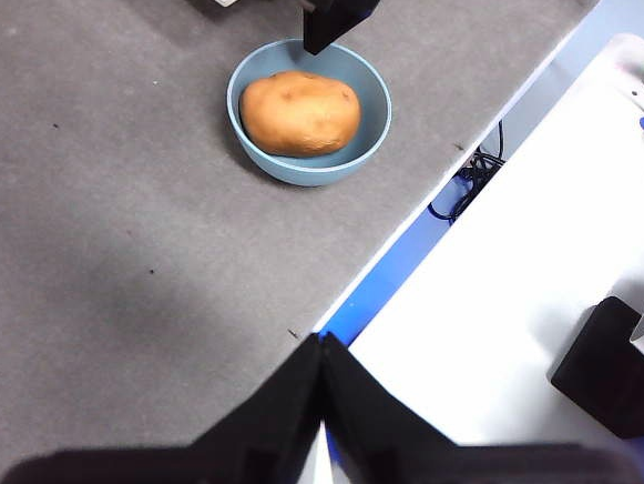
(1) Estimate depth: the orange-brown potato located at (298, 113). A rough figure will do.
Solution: 0.37 m
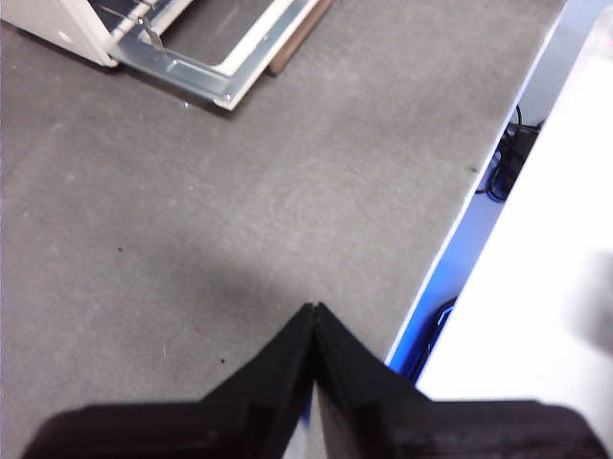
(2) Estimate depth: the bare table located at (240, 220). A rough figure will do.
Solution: 0.40 m
